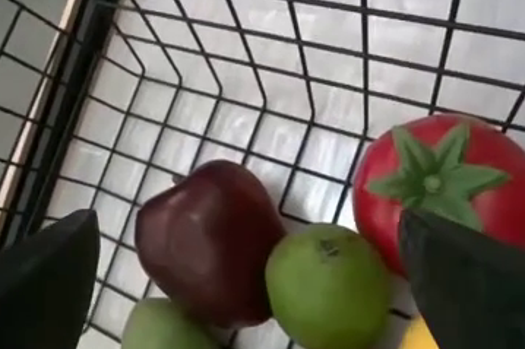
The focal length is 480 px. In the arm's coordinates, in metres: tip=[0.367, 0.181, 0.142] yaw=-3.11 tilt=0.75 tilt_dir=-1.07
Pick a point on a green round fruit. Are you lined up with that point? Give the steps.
Green round fruit: pixel (325, 269)
Where the gripper would land, going straight down: (307, 255)
Error right in the picture ≈ 0.006 m
Error up in the picture ≈ -0.005 m
Picture right, in the arm's axes = (cos(yaw), sin(yaw)) = (cos(-3.11), sin(-3.11)) = (-1.000, -0.032)
Picture up, in the arm's axes = (-sin(yaw), cos(yaw)) = (0.032, -1.000)
Move = error right · picture right + error up · picture up = 0.006 · (-1.000, -0.032) + (-0.005) · (0.032, -1.000) = (-0.006, 0.005) m
Goal = tip + move = (0.367, 0.181) + (-0.006, 0.005) = (0.361, 0.186) m
Length of the move = √((-0.006)² + 0.005²) = 0.008 m
Lined up (within 0.02 m)? 0.008 < 0.02, so yes
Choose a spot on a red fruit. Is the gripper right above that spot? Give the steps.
Red fruit: pixel (208, 225)
Where the gripper would land, going straight down: (307, 255)
Error right in the picture ≈ -0.043 m
Error up in the picture ≈ 0.014 m
Picture right, in the arm's axes = (cos(yaw), sin(yaw)) = (cos(-3.11), sin(-3.11)) = (-1.000, -0.032)
Picture up, in the arm's axes = (-sin(yaw), cos(yaw)) = (0.032, -1.000)
Move = error right · picture right + error up · picture up = -0.043 · (-1.000, -0.032) + 0.014 · (0.032, -1.000) = (0.043, -0.013) m
Goal = tip + move = (0.367, 0.181) + (0.043, -0.013) = (0.410, 0.168) m
Length of the move = √(0.043² + (-0.013)²) = 0.045 m
Lined up (within 0.02 m)? 0.045 ≥ 0.02, so no
